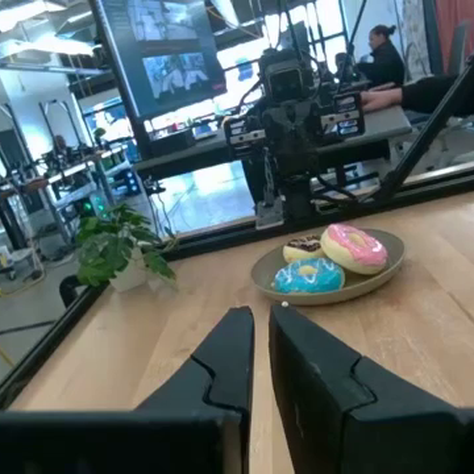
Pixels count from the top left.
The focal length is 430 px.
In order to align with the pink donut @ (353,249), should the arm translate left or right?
Right, judging by the image.
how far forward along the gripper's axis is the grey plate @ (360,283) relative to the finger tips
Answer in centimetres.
That'd be 32.3 centimetres.
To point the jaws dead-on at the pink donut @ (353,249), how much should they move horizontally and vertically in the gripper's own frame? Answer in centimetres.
To center the pink donut @ (353,249) on the tool axis, the gripper moves 15.2 centimetres right and 12.5 centimetres down.
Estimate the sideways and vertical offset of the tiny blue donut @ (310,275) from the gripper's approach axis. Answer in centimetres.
The gripper should go 9.8 centimetres right and 15.0 centimetres down.
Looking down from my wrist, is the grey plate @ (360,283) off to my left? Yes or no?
no
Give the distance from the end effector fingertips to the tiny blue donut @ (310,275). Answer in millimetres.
approx 398 millimetres
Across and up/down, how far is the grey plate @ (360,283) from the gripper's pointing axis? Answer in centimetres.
To line the gripper up with the grey plate @ (360,283) in its own frame, it should move 14.6 centimetres right and 14.5 centimetres down.
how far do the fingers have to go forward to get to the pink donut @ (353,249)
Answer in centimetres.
37.4 centimetres in the pointing direction.
